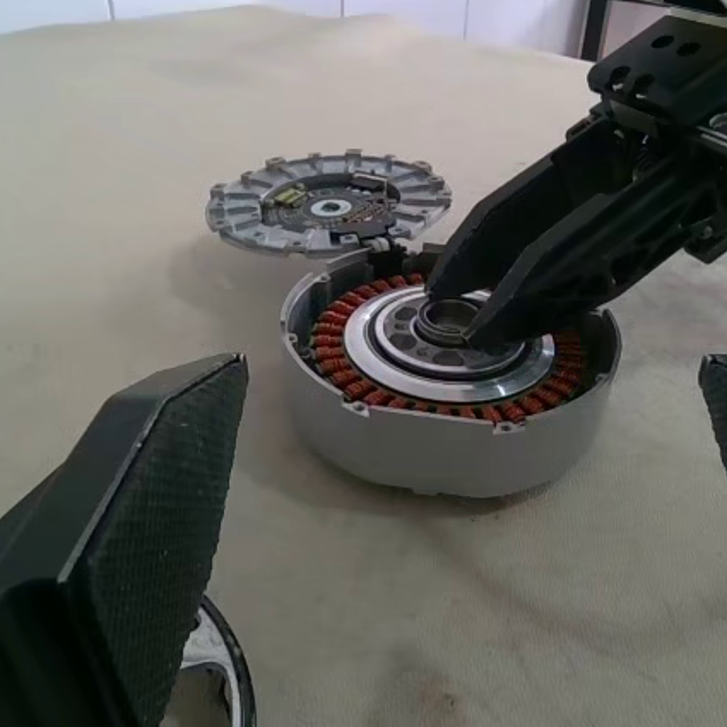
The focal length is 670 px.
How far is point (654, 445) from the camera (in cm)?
19.6
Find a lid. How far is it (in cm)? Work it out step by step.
Location: (315, 206)
Edges: (207, 215), (450, 193)
Size in pixels = sqrt((450 - 207)^2 + (215 - 193)^2) = 244 px
Actual size ≈ 9.8 cm
Depth = focal length * actual size / size in pixels = 670 * 9.8 / 244 = 26.9 cm
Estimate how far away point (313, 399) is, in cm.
17.4
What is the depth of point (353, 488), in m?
0.178
